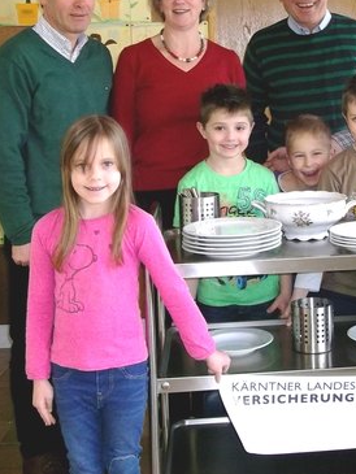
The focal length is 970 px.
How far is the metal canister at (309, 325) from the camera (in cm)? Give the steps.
Edge pixels: (312, 296), (312, 354)
Physical size: about 16.0 cm
Size in pixels = 354 - 296 = 58 px
Depth = focal length * physical size / size in pixels = 970 * 16.0 / 58 = 267.6 cm
